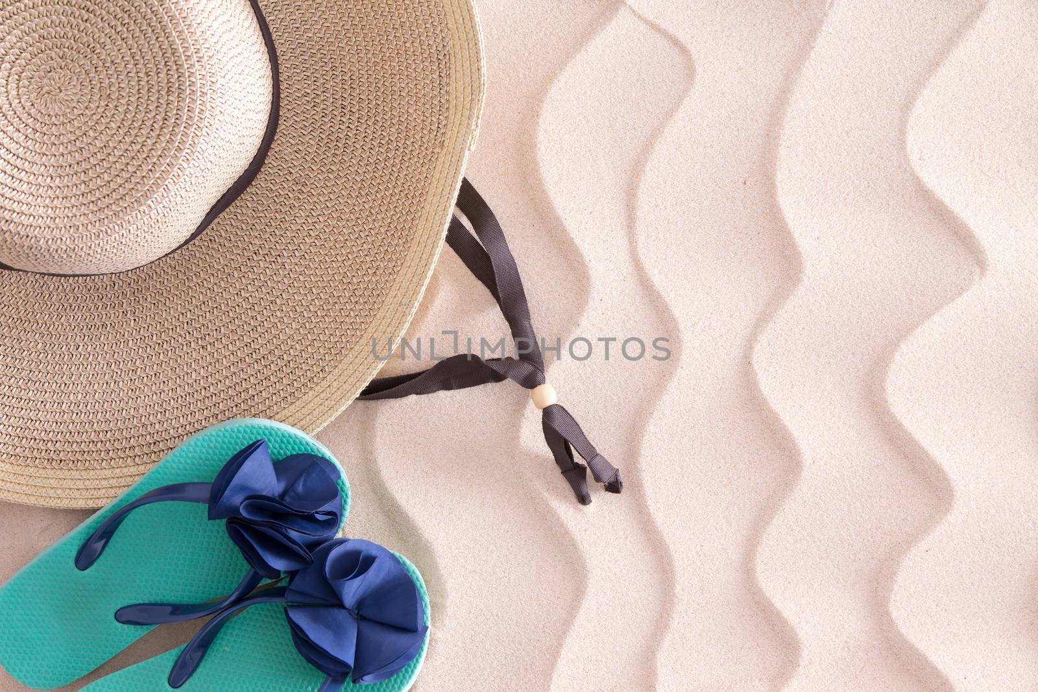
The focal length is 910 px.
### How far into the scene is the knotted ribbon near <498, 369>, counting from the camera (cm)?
Estimated at 56.0 cm.

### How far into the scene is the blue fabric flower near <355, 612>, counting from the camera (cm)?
Estimated at 52.6 cm.

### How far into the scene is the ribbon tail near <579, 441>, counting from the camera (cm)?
Estimated at 55.5 cm.

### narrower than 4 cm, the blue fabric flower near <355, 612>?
No.

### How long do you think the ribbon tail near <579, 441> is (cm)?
6.5 cm, roughly.

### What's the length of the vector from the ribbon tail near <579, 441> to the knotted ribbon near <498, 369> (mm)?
It's about 65 mm.

